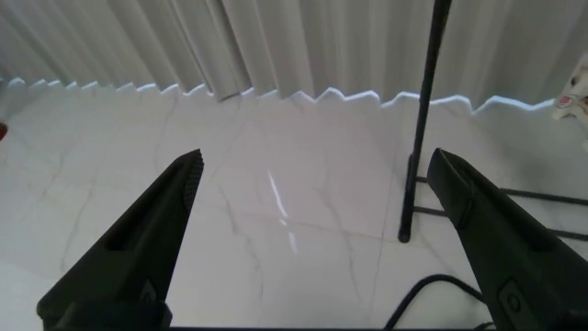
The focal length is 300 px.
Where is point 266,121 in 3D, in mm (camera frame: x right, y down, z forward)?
(-133, -231, 1560)

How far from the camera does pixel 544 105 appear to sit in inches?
50.51

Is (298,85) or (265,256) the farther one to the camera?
(298,85)

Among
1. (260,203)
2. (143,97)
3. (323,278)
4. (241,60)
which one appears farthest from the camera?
(143,97)

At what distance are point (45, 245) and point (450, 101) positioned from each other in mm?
1957

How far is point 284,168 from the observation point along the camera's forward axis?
4.417 ft

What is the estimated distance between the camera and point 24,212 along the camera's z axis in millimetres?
1442

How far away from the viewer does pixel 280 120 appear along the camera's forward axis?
1.548 m

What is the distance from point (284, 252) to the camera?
1.102m

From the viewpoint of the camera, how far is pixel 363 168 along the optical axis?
1.269 m

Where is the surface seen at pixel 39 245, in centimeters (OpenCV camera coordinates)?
(-111.7, 34.8, 130.6)

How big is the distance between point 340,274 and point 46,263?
3.990ft

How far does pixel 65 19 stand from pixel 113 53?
0.293 metres

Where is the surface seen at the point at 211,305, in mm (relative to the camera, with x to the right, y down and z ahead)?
(-278, 480, 1026)

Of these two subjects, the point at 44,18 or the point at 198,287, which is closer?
the point at 198,287

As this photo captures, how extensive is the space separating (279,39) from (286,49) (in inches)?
2.30

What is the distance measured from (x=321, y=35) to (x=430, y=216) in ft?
2.963

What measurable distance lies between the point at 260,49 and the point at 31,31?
5.162ft

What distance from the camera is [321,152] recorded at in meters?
1.370

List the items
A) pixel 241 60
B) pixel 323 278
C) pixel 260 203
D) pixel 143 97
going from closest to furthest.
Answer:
pixel 323 278
pixel 260 203
pixel 241 60
pixel 143 97

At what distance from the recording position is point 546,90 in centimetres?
123.8

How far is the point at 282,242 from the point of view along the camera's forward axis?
112.7 centimetres

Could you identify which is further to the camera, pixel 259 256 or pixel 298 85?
pixel 298 85
